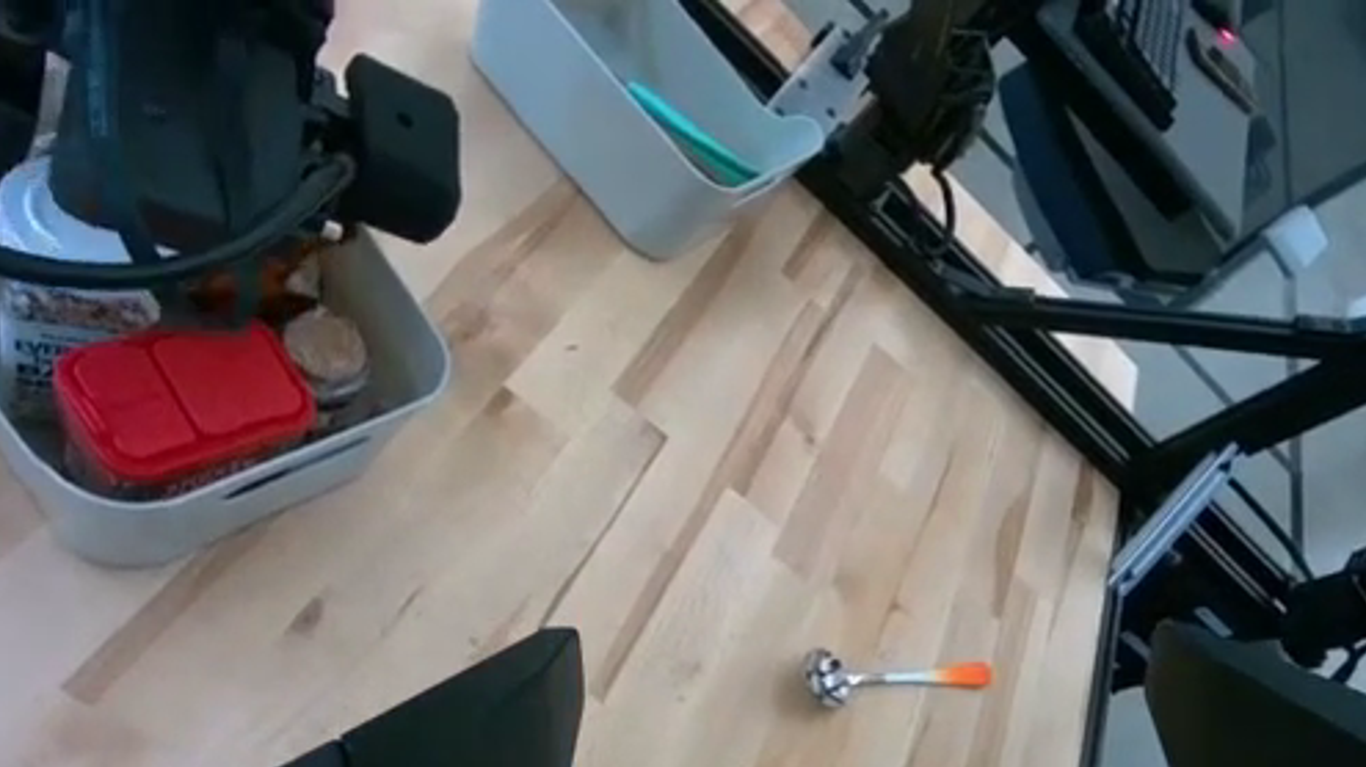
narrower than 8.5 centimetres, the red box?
yes

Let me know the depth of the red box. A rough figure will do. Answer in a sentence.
The scene depth at the red box is 28 centimetres.

